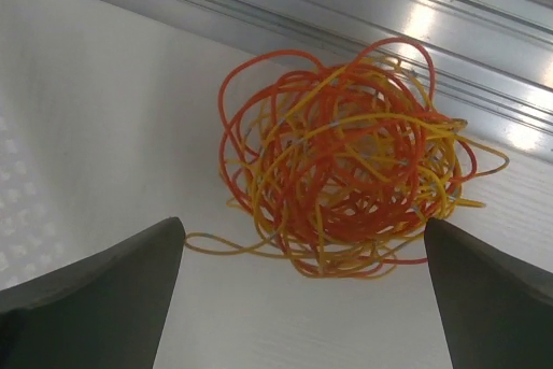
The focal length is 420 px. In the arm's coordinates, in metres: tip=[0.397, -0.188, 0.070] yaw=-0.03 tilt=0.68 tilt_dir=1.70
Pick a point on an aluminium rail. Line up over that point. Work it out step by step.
Aluminium rail: pixel (443, 17)
Where the gripper would land: (309, 213)
Gap right in the picture ≈ 0.056 m
Gap up in the picture ≈ 0.082 m
Picture right, in the arm's axes = (cos(yaw), sin(yaw)) = (cos(-0.03), sin(-0.03)) = (1.000, -0.030)
Picture up, in the arm's axes = (-sin(yaw), cos(yaw)) = (0.030, 1.000)
Move = gap right · picture right + gap up · picture up = 0.056 · (1.000, -0.030) + 0.082 · (0.030, 1.000) = (0.058, 0.080) m
Goal = tip + move = (0.397, -0.188) + (0.058, 0.080) = (0.455, -0.108) m
Distance to move = √(0.058² + 0.080²) = 0.099 m
Lined up already (within 0.02 m)? 0.099 ≥ 0.02, so no
